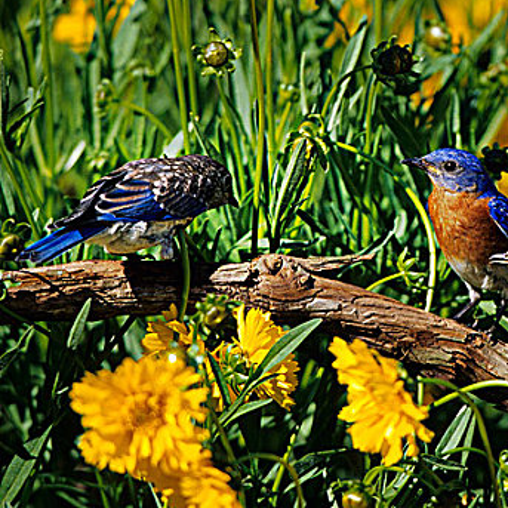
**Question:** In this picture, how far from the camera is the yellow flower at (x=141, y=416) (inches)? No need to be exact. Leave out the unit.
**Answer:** 26

